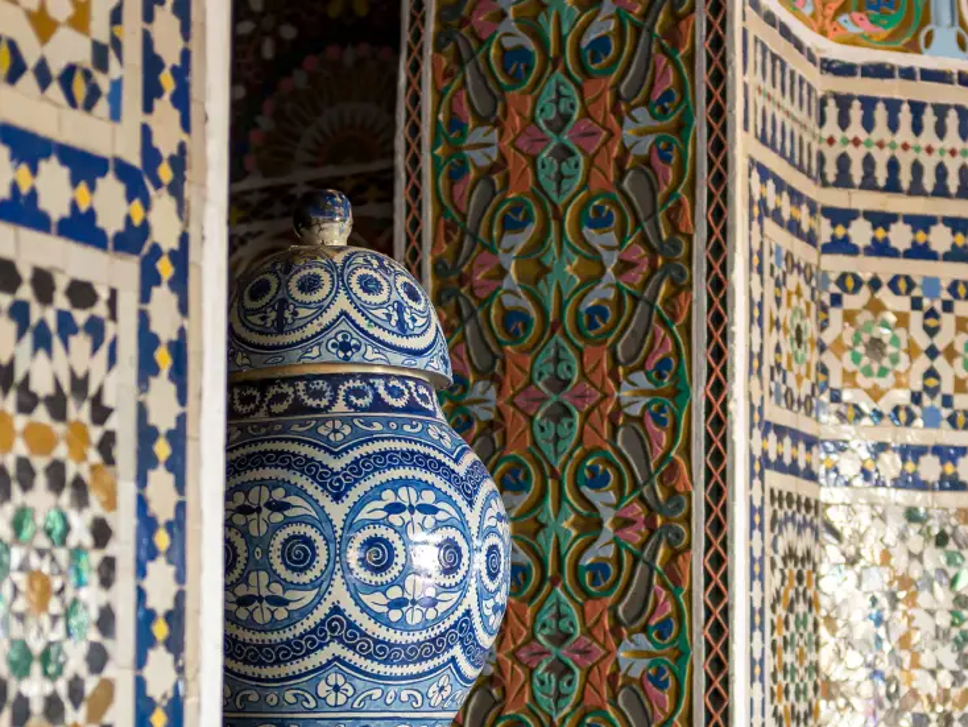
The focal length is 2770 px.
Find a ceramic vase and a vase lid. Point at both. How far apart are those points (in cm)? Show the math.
Ceramic vase: pixel (340, 632), depth: about 218.9 cm
Vase lid: pixel (331, 305), depth: about 224.9 cm
Difference in the image plane: about 26.6 cm
Depth difference = 224.9 - 218.9 = 6.0 cm
Distance = sqrt(difference in the image plane^2 + depth difference^2) = sqrt(26.6^2 + 6.0^2) = 27.3 cm
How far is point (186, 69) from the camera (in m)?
1.859
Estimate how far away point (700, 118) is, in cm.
267.6
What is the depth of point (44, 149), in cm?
175.5
